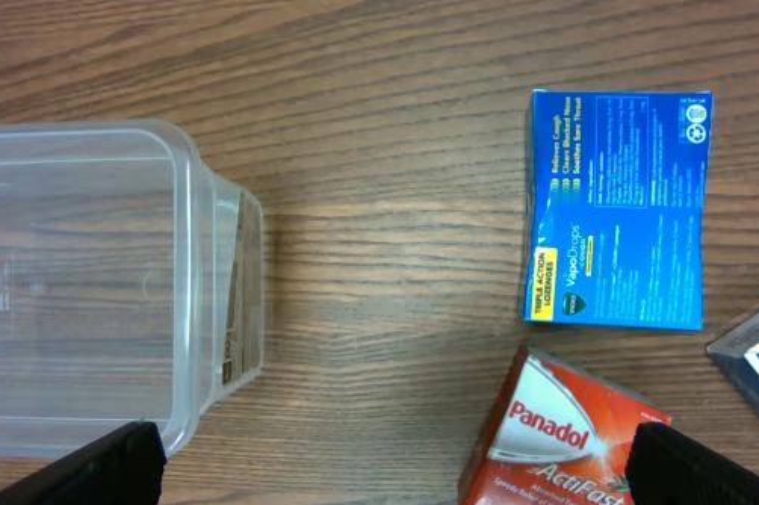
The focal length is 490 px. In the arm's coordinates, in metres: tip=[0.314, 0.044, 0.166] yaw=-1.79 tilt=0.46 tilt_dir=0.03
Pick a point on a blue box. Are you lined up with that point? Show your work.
Blue box: at (620, 142)
Going straight down, the gripper lands at: (430, 339)
Offset right in the picture ≈ 0.091 m
Offset up in the picture ≈ 0.098 m
Picture right, in the arm's axes = (cos(yaw), sin(yaw)) = (cos(-1.79), sin(-1.79)) = (-0.217, -0.976)
Picture up, in the arm's axes = (-sin(yaw), cos(yaw)) = (0.976, -0.217)
Move = offset right × picture right + offset up × picture up = 0.091 × (-0.217, -0.976) + 0.098 × (0.976, -0.217) = (0.076, -0.110) m
New position = tip + move = (0.314, 0.044) + (0.076, -0.110) = (0.390, -0.066) m
Distance to move = √(0.076² + (-0.110)²) = 0.134 m
Lined up (within 0.02 m)? 0.134 ≥ 0.02, so no
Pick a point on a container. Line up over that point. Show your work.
Container: at (85, 239)
Going straight down, the gripper lands at: (430, 339)
Offset right in the picture ≈ -0.215 m
Offset up in the picture ≈ 0.058 m
Picture right, in the arm's axes = (cos(yaw), sin(yaw)) = (cos(-1.79), sin(-1.79)) = (-0.217, -0.976)
Picture up, in the arm's axes = (-sin(yaw), cos(yaw)) = (0.976, -0.217)
Move = offset right × picture right + offset up × picture up = -0.215 × (-0.217, -0.976) + 0.058 × (0.976, -0.217) = (0.103, 0.197) m
New position = tip + move = (0.314, 0.044) + (0.103, 0.197) = (0.417, 0.241) m
Distance to move = √(0.103² + 0.197²) = 0.222 m
Lined up before the move (within 0.02 m)? 0.222 ≥ 0.02, so no
